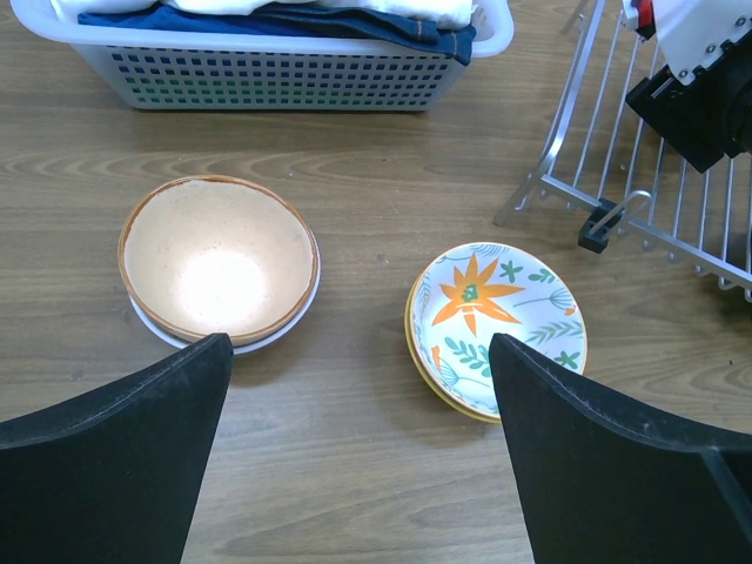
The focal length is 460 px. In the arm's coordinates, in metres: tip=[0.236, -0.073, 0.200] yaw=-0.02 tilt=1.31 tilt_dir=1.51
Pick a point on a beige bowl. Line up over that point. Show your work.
Beige bowl: pixel (217, 257)
Spot straight below the gripper: (325, 428)
Gap right in the image ≈ -0.082 m
Gap up in the image ≈ 0.107 m
Image right, in the arm's axes = (cos(yaw), sin(yaw)) = (cos(-0.02), sin(-0.02)) = (1.000, -0.020)
Image up, in the arm's axes = (-sin(yaw), cos(yaw)) = (0.020, 1.000)
Move = gap right × image right + gap up × image up = -0.082 × (1.000, -0.020) + 0.107 × (0.020, 1.000) = (-0.080, 0.109) m
Target = tip + move = (0.236, -0.073) + (-0.080, 0.109) = (0.156, 0.036) m
Distance to move = √((-0.080)² + 0.109²) = 0.135 m
Already lined up (within 0.02 m)? 0.135 ≥ 0.02, so no
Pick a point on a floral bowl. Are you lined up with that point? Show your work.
Floral bowl: pixel (482, 290)
Spot straight below the gripper: (325, 428)
Gap right in the image ≈ 0.110 m
Gap up in the image ≈ 0.098 m
Image right, in the arm's axes = (cos(yaw), sin(yaw)) = (cos(-0.02), sin(-0.02)) = (1.000, -0.020)
Image up, in the arm's axes = (-sin(yaw), cos(yaw)) = (0.020, 1.000)
Move = gap right × image right + gap up × image up = 0.110 × (1.000, -0.020) + 0.098 × (0.020, 1.000) = (0.112, 0.096) m
Target = tip + move = (0.236, -0.073) + (0.112, 0.096) = (0.348, 0.023) m
Distance to move = √(0.112² + 0.096²) = 0.148 m
Lined up (within 0.02 m)? 0.148 ≥ 0.02, so no
